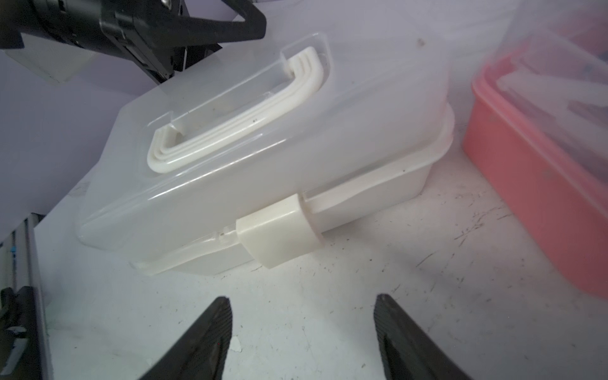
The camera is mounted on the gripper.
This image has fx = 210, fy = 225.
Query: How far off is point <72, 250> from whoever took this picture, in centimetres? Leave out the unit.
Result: 34.8
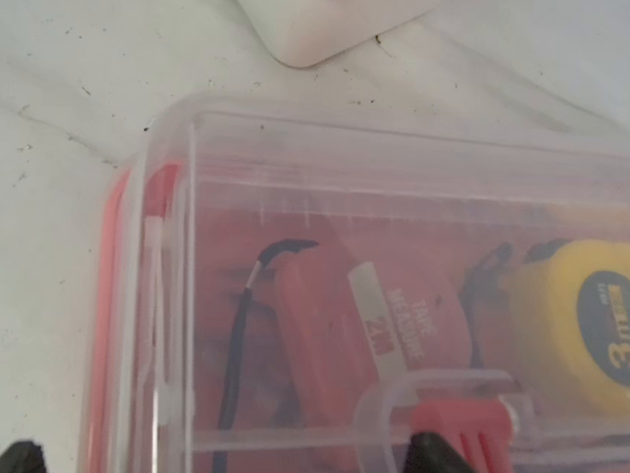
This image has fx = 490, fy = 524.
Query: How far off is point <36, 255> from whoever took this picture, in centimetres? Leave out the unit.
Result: 19.3
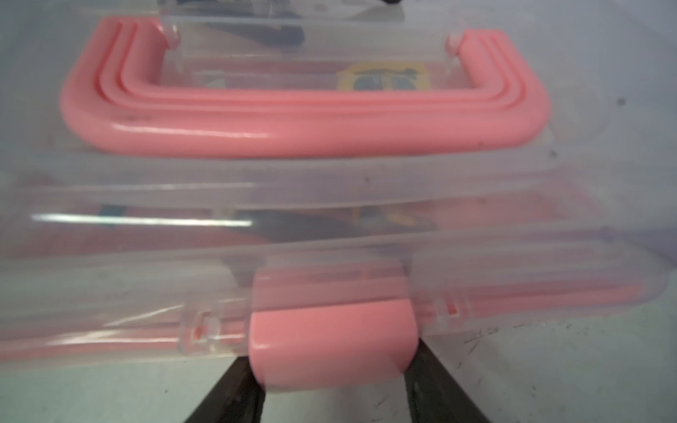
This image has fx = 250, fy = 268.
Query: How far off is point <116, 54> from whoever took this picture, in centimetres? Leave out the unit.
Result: 5.9
